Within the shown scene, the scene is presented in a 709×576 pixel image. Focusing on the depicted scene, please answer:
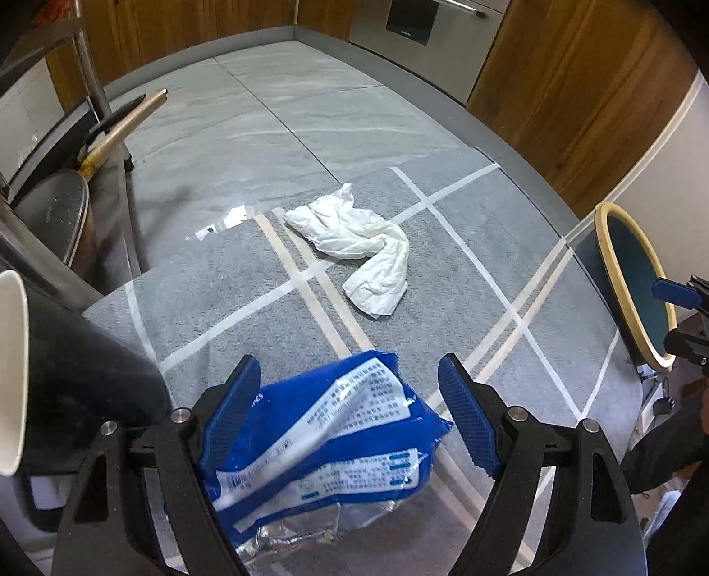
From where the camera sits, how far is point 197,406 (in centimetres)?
7.4

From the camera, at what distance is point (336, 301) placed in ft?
0.59

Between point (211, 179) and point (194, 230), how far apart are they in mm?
139

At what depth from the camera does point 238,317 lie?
0.16 meters

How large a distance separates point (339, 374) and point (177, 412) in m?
0.08

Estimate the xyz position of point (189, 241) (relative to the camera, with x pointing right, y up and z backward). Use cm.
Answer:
(-29.9, 8.5, -43.4)

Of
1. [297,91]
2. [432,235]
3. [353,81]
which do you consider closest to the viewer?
[432,235]

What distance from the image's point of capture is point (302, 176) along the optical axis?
1.757ft

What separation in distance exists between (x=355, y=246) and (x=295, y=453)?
131 mm

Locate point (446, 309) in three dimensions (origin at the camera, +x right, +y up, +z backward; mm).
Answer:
(66, -16, -191)

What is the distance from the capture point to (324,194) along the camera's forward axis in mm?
214

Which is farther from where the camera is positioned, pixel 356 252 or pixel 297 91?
pixel 297 91

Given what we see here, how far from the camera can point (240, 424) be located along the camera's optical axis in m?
0.09

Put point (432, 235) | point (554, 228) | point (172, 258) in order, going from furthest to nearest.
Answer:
1. point (554, 228)
2. point (432, 235)
3. point (172, 258)

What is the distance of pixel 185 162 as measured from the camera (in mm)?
518

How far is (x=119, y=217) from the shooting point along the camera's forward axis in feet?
1.01

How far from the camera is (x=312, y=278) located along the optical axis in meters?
0.18

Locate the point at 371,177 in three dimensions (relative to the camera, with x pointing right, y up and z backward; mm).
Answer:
(15, 99, -234)

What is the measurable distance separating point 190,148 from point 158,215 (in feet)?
0.72

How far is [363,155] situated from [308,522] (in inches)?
25.64

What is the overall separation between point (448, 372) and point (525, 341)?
0.13 m

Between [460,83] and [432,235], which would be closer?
[432,235]

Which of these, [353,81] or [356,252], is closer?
[356,252]
